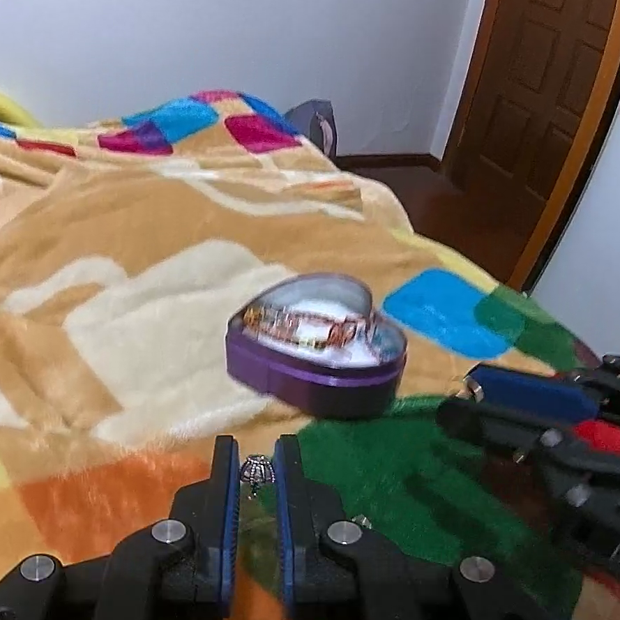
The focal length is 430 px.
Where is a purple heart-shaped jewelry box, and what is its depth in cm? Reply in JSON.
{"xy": [337, 372], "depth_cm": 21.4}
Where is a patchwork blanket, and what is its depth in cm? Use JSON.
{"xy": [27, 384], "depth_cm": 22.2}
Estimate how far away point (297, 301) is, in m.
0.28
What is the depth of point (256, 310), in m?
0.26
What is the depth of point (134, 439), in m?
0.21
